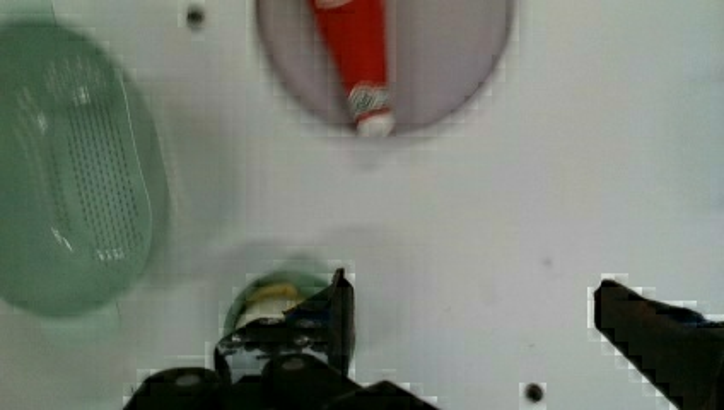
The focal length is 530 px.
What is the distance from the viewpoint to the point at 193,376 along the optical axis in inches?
3.77

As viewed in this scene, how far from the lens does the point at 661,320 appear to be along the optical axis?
0.138 m

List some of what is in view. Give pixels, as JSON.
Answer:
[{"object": "mug", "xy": [286, 272]}, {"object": "banana", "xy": [272, 296]}]

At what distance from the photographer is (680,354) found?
0.424 ft

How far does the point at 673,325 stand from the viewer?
5.23 inches

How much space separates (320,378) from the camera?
3.85 inches

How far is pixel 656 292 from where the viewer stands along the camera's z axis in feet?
1.503
